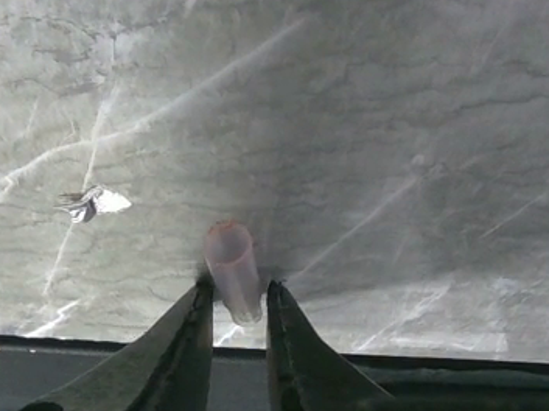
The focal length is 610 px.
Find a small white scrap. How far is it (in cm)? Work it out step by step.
Location: (97, 201)
Opposite edges: (65, 210), (121, 195)
Apparent span = sqrt((121 - 65)**2 + (210 - 195)**2) = 58 px
Real span ~ 1.1 cm
Depth = focal length * real span / apparent span = 610 * 1.1 / 58 = 11.6 cm
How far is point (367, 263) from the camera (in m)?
0.136
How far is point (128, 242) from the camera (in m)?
0.131
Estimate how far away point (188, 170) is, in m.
0.109
